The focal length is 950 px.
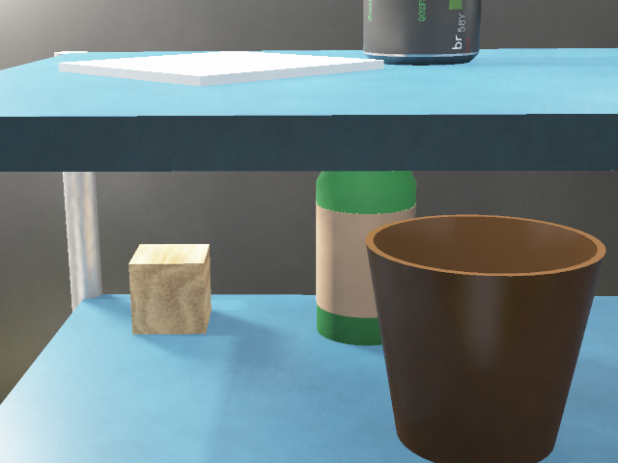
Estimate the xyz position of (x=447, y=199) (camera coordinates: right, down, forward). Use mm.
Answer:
(130, -30, 895)

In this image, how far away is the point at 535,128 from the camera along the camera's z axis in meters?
0.259

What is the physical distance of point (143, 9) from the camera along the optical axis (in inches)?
32.89

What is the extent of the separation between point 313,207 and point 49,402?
1.631 feet

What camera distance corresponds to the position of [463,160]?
0.262 metres

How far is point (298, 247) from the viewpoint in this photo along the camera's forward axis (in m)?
0.898

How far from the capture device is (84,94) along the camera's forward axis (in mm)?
316

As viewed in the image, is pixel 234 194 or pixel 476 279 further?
pixel 234 194

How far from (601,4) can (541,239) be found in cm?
53.2

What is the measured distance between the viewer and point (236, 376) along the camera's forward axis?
445mm

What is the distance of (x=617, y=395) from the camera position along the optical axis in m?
0.425

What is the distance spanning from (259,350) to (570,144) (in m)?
0.252

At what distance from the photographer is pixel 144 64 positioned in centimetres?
39.3

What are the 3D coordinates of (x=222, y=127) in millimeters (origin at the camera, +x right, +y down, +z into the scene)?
(-24, -29, 260)

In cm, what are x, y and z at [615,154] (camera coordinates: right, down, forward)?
(8.3, -2.1, 26.0)

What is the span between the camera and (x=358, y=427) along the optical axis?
0.394 metres

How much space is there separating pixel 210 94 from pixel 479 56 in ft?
0.660

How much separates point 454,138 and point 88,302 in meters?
0.343

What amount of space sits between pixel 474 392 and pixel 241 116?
0.481 ft
